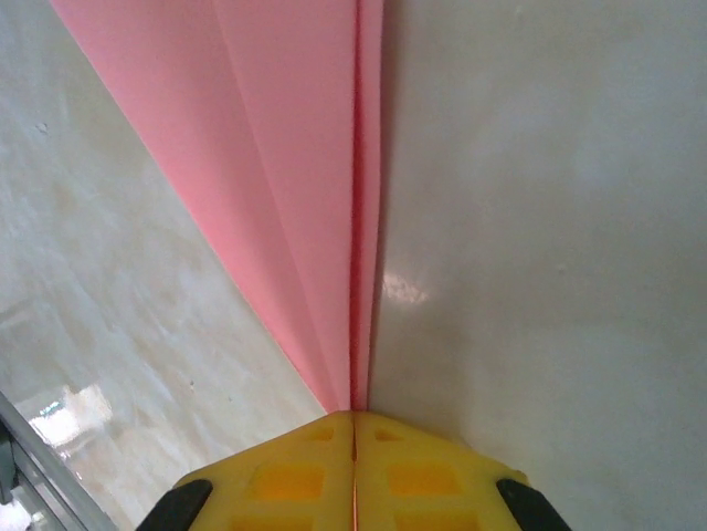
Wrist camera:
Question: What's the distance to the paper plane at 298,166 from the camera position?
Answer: I'd estimate 90 millimeters.

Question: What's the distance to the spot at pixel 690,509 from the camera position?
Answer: Estimated at 61 millimeters.

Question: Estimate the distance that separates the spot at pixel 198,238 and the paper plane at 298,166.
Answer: Roughly 35 millimeters in a straight line.

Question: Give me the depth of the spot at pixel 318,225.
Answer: 90 millimeters, roughly.

